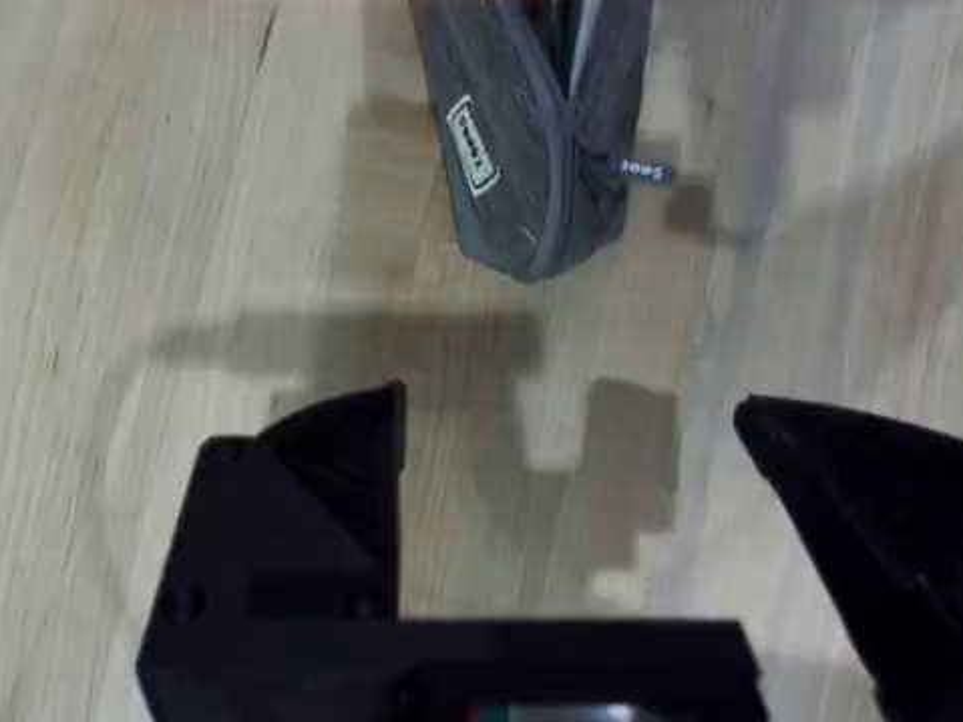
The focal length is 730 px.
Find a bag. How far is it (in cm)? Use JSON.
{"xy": [531, 59], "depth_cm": 25.5}
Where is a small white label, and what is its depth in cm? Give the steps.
Position in the image: (475, 157)
Edge pixels: (455, 105), (488, 190)
Size in pixels = √((488 − 455)² + (190 − 105)²) = 91 px
Physical size ≈ 3.9 cm
Depth = focal length × physical size ÷ size in pixels = 730 × 3.9 ÷ 91 = 31.3 cm
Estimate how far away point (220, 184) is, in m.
0.340
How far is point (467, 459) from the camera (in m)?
0.337
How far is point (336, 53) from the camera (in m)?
0.347
